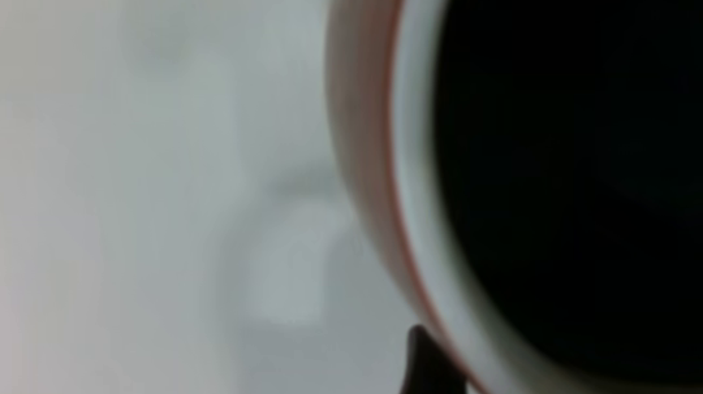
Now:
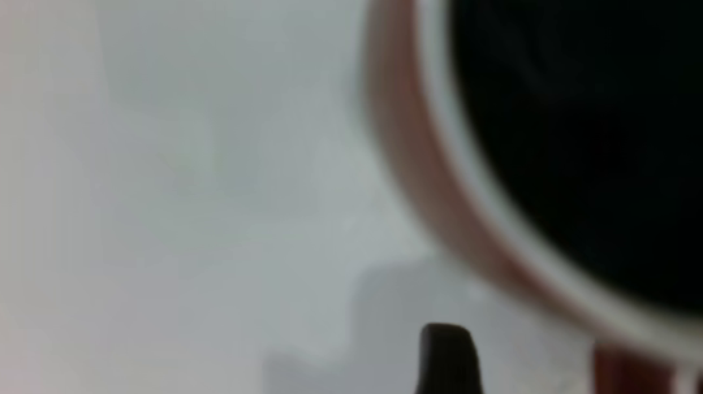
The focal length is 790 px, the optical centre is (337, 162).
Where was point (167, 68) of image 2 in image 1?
out of view
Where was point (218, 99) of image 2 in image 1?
out of view
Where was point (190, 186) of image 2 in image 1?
out of view
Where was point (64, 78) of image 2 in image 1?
out of view
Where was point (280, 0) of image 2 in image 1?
out of view
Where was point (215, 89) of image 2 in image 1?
out of view
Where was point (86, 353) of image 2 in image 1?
out of view
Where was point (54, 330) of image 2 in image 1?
out of view
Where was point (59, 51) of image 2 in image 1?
out of view
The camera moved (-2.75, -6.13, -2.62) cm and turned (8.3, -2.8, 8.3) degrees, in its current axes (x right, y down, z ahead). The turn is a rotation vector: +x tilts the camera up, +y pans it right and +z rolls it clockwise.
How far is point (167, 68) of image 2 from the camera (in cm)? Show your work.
In image 1: out of view, so can't triangulate
Depth by eye ≈ 19.5 cm
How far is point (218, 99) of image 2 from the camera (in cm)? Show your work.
In image 1: out of view, so can't triangulate
Depth by eye ≈ 19.5 cm
